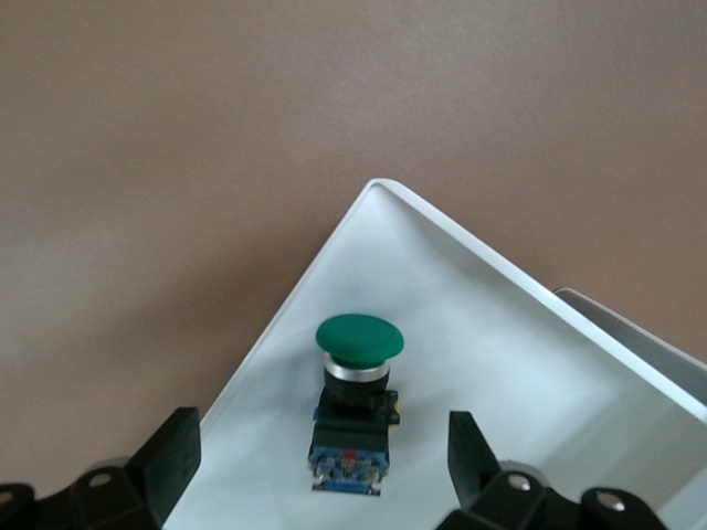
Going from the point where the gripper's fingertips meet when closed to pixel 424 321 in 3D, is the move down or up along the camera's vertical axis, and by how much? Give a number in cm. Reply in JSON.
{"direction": "up", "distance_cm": 3.3}

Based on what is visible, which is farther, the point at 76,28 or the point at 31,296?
the point at 31,296

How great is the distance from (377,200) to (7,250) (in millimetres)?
259

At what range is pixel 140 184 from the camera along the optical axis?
0.888ft

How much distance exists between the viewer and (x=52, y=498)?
0.11 metres

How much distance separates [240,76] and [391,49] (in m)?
0.09

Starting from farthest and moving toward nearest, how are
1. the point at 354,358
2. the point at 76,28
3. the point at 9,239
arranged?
1. the point at 9,239
2. the point at 76,28
3. the point at 354,358

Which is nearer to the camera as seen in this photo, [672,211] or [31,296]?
[672,211]

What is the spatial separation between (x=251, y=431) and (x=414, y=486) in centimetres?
9.5

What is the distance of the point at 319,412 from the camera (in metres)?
0.21

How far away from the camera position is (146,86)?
257 millimetres

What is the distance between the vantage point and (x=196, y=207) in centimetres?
27.4

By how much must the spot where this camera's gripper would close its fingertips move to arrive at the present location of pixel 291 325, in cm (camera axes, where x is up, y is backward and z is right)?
(3.1, -4.4, -2.1)

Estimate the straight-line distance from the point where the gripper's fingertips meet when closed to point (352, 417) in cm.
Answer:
4.3

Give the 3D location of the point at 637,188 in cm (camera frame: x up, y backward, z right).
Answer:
(4.9, -26.6, 17.7)

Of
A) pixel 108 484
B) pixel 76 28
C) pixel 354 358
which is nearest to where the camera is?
pixel 108 484

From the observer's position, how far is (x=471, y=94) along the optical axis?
255mm

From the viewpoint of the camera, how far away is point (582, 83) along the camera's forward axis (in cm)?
25.2

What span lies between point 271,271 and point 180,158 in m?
0.09

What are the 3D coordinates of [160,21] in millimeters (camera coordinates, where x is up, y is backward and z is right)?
(144, -248, -115)

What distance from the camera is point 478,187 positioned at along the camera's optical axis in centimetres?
26.8

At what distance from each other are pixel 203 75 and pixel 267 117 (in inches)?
1.76

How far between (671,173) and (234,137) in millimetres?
272

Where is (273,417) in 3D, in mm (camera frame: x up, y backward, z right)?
(-79, -223, -43)

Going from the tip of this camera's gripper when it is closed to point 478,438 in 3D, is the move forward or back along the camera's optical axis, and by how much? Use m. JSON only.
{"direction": "back", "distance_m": 0.037}

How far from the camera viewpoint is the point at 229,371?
300mm
